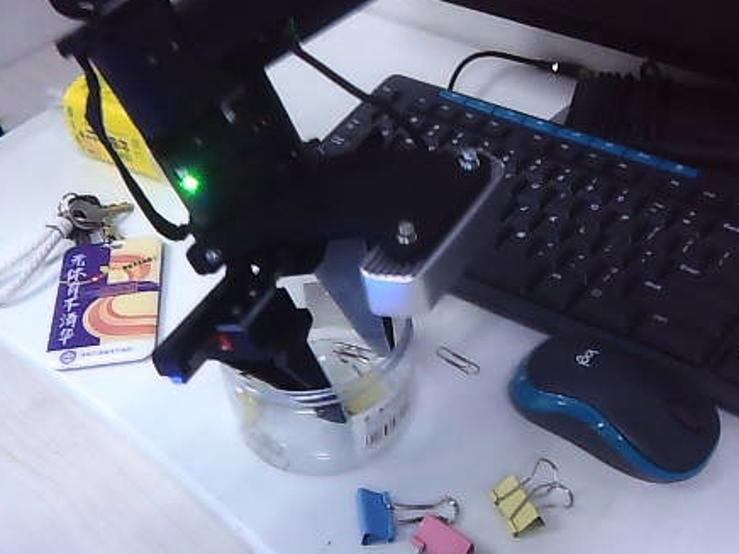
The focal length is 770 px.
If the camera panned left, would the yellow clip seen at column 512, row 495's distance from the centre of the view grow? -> yes
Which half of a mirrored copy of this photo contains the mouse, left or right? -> left
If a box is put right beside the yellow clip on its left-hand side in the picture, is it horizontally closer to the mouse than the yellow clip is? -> no
